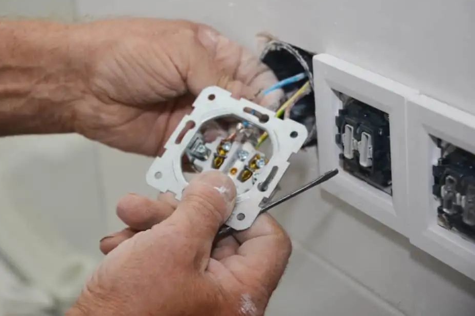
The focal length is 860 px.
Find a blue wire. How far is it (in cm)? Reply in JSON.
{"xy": [284, 82], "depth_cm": 43.8}
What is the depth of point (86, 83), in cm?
50.4
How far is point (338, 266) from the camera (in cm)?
47.5
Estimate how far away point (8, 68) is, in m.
0.514
